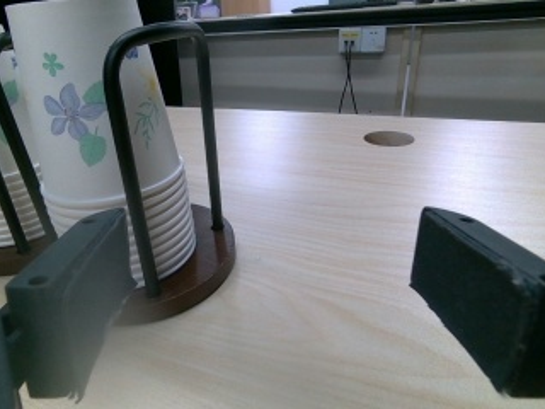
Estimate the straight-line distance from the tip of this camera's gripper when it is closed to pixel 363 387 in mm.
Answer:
82

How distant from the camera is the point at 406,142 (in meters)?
0.384

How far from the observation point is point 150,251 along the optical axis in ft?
0.542

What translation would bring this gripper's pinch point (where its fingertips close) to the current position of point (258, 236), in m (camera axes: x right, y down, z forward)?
(-0.009, 0.014, 0.129)

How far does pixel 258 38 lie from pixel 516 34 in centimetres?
91.1

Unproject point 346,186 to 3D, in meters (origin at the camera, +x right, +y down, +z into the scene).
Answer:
(0.058, -0.014, 0.301)

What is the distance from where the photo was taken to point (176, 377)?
0.150 m

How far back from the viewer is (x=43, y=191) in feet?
0.546

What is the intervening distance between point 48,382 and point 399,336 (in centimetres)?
14.5

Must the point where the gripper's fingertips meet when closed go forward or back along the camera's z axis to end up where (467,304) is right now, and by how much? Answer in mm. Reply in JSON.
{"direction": "back", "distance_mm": 30}

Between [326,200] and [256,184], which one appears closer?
[326,200]

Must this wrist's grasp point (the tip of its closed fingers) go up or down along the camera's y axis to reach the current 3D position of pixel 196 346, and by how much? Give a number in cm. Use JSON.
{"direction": "down", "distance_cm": 5.8}

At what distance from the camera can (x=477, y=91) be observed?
1.394 metres

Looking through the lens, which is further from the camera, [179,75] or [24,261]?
[179,75]

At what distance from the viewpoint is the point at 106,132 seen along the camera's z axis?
14.8cm

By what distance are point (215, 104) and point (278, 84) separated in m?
0.332

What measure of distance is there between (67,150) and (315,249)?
0.477ft

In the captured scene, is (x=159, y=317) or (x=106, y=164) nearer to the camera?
(x=106, y=164)

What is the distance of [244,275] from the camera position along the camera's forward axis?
0.681 feet

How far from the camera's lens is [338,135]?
41.2 centimetres

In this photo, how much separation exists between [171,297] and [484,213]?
0.692ft

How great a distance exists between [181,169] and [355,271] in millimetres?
109

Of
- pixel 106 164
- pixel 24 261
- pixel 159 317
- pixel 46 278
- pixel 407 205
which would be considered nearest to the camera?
pixel 46 278

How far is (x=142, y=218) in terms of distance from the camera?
0.513 ft

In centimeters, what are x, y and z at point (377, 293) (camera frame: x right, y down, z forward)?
(5.2, 4.5, 19.2)

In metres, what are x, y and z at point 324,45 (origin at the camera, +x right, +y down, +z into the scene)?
(0.202, -0.630, 1.483)

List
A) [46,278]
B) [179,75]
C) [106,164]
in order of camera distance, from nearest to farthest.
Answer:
[46,278] < [106,164] < [179,75]
